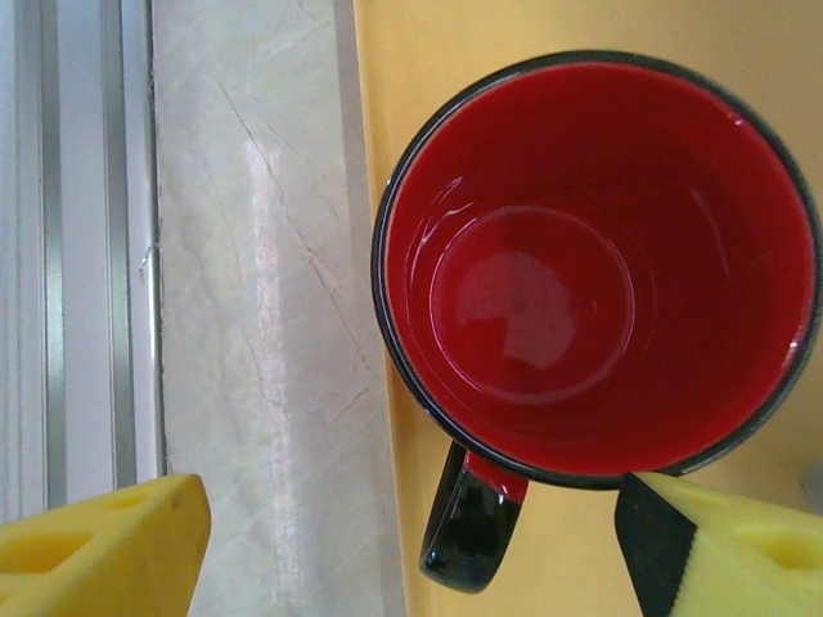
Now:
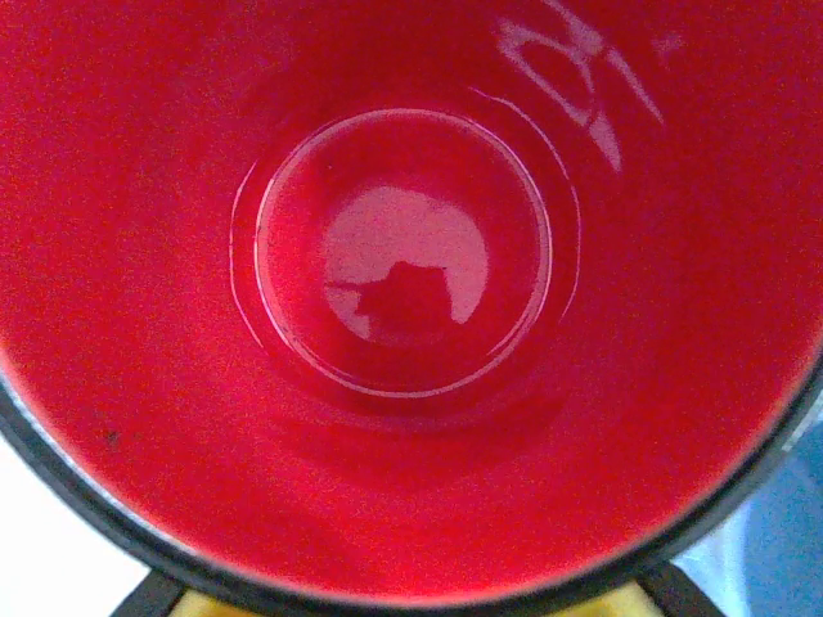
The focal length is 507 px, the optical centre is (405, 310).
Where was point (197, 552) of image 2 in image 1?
moved
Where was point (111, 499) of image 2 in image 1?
moved
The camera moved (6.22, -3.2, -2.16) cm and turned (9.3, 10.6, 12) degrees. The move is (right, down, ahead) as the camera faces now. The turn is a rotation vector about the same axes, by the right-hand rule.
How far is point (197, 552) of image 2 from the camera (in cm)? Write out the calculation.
Same point in image 1: it moved, so can't triangulate
Estimated depth ≈ 4.6 cm
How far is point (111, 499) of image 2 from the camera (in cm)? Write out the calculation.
Same point in image 1: it moved, so can't triangulate
Estimated depth ≈ 4.5 cm
